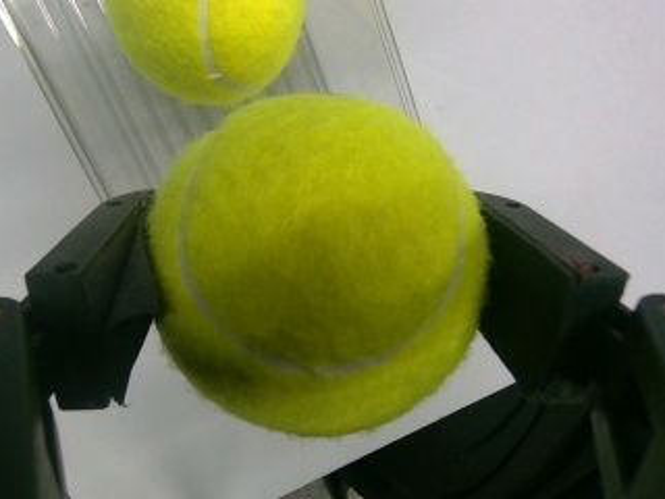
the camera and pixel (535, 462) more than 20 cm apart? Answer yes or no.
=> yes
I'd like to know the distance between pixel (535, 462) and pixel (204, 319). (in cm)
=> approximately 36.0 cm
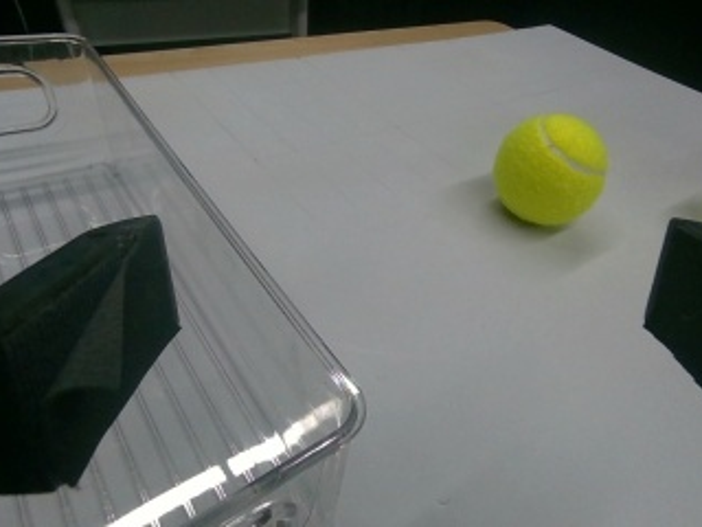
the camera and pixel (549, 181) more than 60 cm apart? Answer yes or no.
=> no
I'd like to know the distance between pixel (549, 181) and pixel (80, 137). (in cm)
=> approximately 26.5 cm
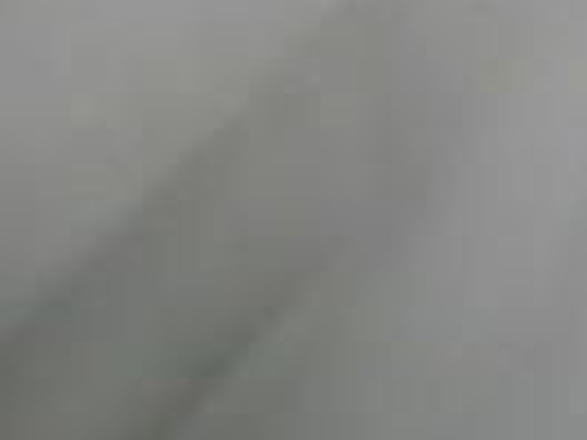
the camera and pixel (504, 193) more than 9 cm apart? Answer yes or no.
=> yes
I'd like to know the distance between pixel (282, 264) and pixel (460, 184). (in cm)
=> approximately 3.0 cm
